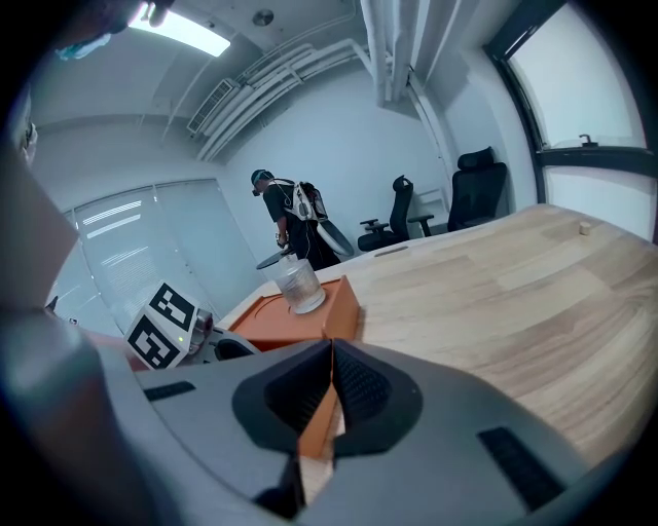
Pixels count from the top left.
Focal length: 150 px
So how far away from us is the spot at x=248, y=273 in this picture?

2385mm

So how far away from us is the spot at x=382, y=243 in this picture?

1588mm

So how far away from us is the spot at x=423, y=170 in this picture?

1543mm

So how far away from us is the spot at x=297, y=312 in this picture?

260mm

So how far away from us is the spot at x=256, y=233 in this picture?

2429mm

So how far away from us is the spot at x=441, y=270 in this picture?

306mm

